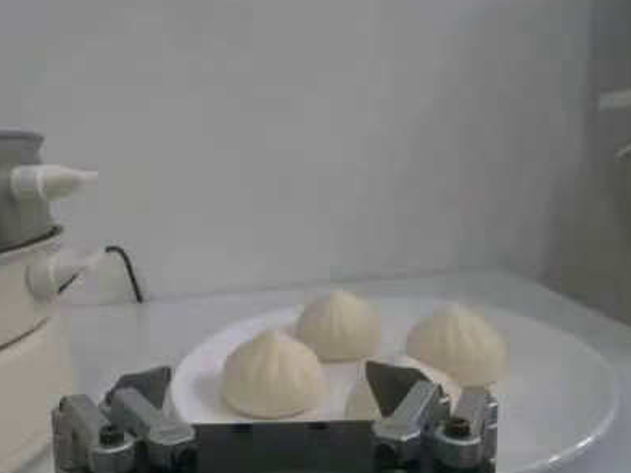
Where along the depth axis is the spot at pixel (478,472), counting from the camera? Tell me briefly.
It's roughly 0.146 meters from the lens.
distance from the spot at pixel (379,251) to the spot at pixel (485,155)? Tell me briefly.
It's about 0.198 meters.
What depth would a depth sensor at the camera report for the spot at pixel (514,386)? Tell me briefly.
Depth: 0.409 meters.
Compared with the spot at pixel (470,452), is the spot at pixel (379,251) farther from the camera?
Yes
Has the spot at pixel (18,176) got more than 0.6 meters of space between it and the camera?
No
